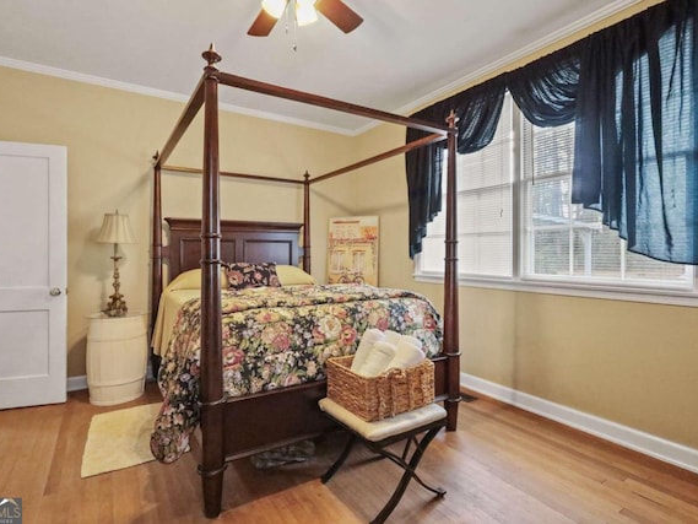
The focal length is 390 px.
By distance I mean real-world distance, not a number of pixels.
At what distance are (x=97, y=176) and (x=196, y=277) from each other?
125 cm

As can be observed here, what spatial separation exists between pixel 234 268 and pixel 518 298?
2.37m

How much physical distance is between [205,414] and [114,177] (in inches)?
105

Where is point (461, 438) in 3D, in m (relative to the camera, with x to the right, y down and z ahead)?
(0.72, 1.13, 2.51)

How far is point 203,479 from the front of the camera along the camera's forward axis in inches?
68.3

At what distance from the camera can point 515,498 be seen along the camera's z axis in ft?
6.28

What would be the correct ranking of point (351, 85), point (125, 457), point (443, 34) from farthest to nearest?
point (351, 85)
point (443, 34)
point (125, 457)

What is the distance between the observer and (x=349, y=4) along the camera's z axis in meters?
2.43

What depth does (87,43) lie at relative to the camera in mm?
2798

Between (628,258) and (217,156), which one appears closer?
(217,156)

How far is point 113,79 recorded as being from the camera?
3.36m

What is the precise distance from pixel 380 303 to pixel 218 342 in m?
1.05

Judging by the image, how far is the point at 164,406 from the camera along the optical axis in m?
1.80

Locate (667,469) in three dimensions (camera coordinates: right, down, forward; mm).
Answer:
(1739, 1133, 2191)

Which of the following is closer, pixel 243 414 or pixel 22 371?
pixel 243 414

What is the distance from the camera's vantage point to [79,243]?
10.8 feet

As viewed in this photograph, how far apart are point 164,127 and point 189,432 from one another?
2.97 metres

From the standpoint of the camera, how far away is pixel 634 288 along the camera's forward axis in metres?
2.39

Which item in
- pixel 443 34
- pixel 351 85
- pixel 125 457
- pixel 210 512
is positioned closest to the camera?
pixel 210 512

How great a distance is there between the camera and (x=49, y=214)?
117 inches

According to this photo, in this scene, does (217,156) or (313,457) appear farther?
(313,457)

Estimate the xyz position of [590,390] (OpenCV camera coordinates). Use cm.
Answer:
(158, 84, 261)

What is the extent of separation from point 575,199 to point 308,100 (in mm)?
1807
